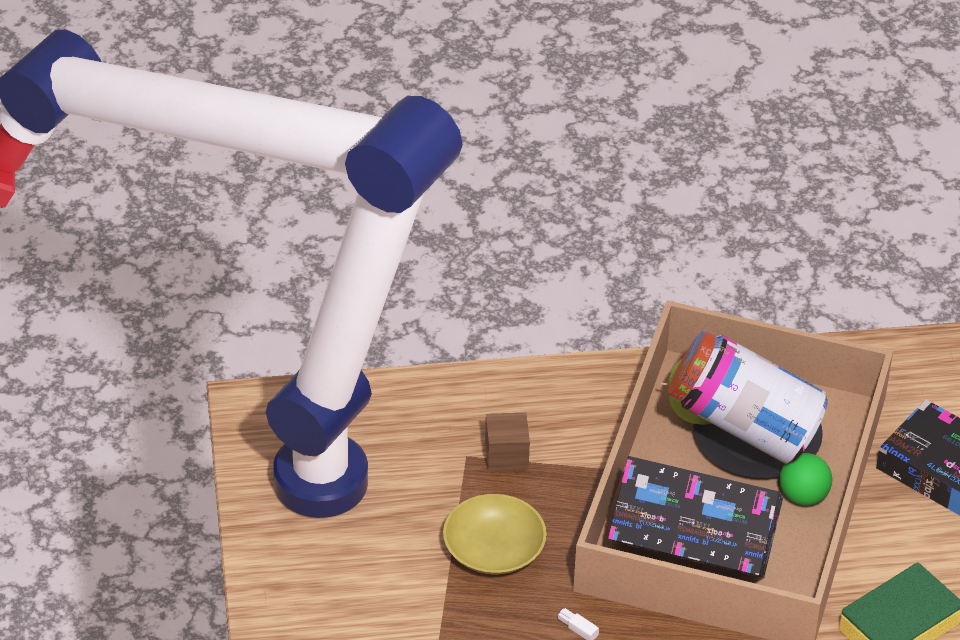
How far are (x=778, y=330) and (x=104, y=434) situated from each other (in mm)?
1482

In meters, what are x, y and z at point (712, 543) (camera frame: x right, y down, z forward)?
(0.244, 0.234, 3.142)

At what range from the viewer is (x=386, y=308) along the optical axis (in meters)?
4.720

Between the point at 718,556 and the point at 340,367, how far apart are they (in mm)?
444

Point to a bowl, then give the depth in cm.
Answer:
(494, 533), 322.8 cm

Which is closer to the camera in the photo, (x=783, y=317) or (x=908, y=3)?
(x=783, y=317)

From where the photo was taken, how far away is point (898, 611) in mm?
3125

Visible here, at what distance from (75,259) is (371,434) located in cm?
156.0

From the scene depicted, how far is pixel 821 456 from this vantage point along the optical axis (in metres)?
3.317

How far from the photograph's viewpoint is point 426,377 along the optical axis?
3.395 meters

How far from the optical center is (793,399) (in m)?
3.194

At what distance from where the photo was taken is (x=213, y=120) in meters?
2.992

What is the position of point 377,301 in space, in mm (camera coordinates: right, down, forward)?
(-103, -19, 3002)

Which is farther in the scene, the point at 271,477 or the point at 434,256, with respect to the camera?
the point at 434,256

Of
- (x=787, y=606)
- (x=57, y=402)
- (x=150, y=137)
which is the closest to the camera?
(x=787, y=606)

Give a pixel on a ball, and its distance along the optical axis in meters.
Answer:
(806, 479), 3.226 meters

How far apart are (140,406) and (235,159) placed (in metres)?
0.571

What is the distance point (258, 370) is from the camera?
462.0cm

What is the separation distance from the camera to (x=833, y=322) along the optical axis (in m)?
4.717
